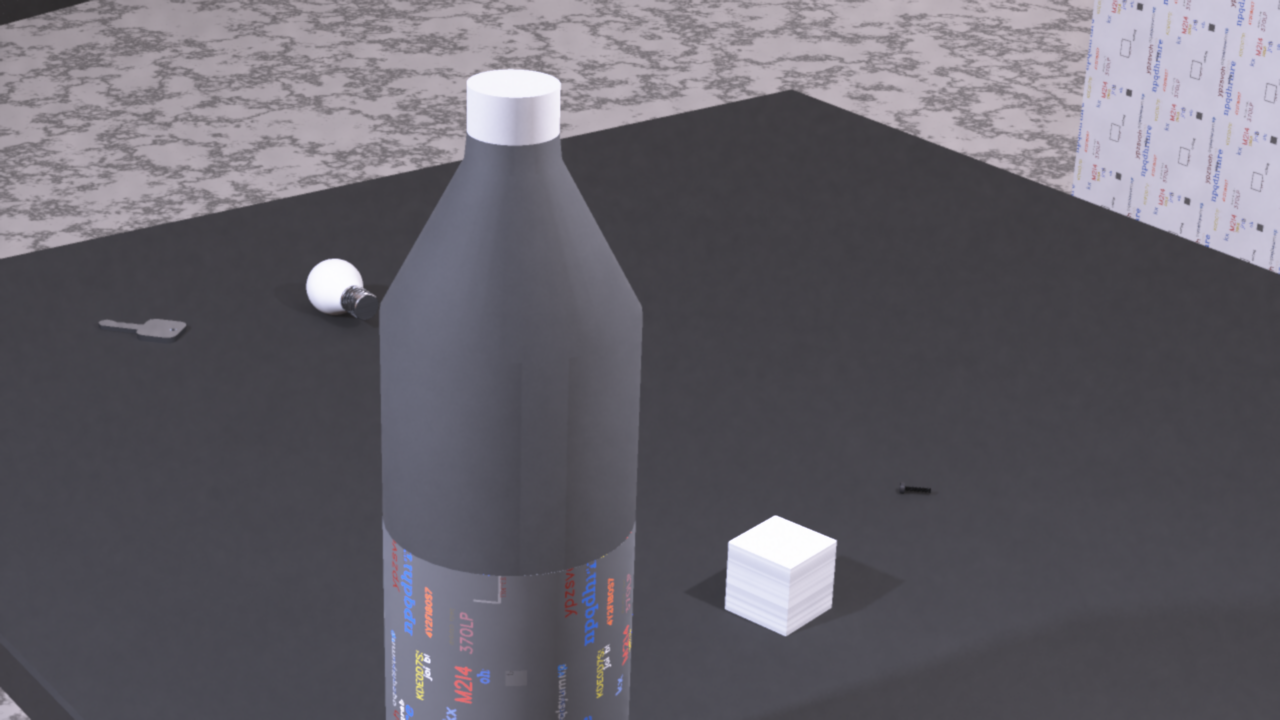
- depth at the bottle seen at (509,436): 71.6 centimeters
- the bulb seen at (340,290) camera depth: 130.2 centimeters
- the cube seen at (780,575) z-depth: 99.7 centimeters
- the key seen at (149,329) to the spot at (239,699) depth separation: 34.3 centimeters
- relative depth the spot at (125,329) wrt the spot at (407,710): 51.4 centimeters
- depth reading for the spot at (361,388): 123.3 centimeters
